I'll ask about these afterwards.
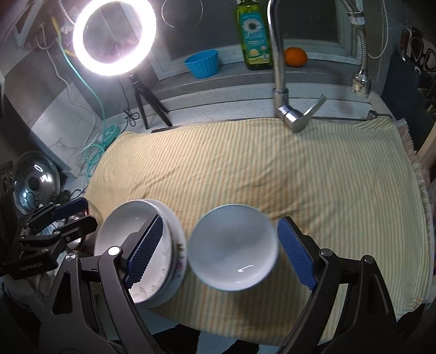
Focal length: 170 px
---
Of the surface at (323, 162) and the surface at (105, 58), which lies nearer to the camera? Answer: the surface at (323, 162)
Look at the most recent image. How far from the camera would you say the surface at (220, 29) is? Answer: 0.396 m
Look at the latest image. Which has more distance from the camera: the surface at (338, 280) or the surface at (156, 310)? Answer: the surface at (156, 310)
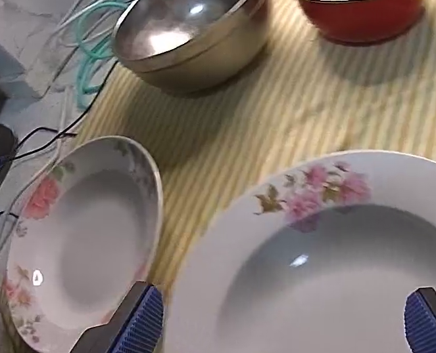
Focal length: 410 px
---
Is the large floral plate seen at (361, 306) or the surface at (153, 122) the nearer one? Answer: the large floral plate seen at (361, 306)
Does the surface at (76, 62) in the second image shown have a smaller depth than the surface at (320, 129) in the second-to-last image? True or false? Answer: false
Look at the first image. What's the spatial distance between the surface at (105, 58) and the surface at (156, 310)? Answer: 0.596 m
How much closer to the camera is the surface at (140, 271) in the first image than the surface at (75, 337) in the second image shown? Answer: 0.181 m
